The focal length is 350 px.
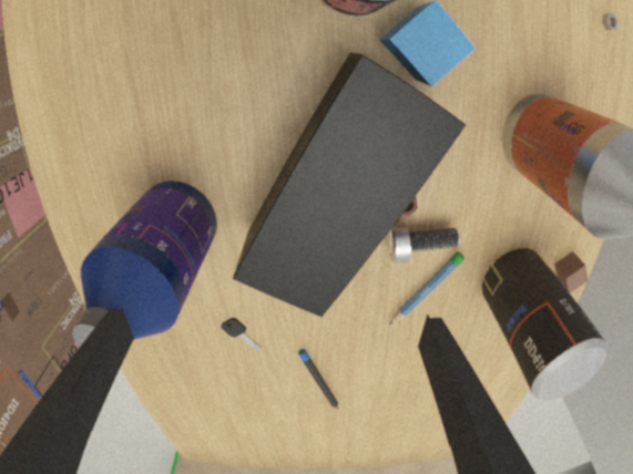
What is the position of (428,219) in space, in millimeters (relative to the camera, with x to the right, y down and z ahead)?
(87, -13, 264)

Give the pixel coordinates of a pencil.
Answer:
(429, 286)

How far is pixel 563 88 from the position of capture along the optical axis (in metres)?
0.204

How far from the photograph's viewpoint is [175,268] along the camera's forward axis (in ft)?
0.618

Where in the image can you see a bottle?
(149, 260)

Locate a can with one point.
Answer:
[542,325]

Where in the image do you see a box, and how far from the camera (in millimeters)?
[344, 185], 182 millimeters

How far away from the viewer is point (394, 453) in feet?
1.577

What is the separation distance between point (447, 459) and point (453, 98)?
1.921 ft

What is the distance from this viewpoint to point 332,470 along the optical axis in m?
0.510

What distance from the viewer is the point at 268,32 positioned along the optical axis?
0.195 metres

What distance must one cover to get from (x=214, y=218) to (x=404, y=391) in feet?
0.973

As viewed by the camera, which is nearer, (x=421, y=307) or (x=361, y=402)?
(x=421, y=307)

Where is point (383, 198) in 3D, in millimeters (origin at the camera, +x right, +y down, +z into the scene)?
(36, -21, 186)

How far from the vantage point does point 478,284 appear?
29.8 cm

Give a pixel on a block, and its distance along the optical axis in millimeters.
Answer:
(428,43), 166 millimeters

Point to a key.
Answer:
(238,330)

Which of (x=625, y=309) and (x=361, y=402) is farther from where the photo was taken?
(x=625, y=309)

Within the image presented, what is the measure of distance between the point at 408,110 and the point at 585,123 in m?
0.106

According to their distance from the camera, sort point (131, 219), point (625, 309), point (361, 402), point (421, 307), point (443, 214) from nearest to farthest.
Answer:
point (131, 219) < point (443, 214) < point (421, 307) < point (361, 402) < point (625, 309)

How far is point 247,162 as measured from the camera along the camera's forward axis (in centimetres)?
24.1

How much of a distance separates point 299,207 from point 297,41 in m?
0.108

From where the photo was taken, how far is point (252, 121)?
8.88 inches
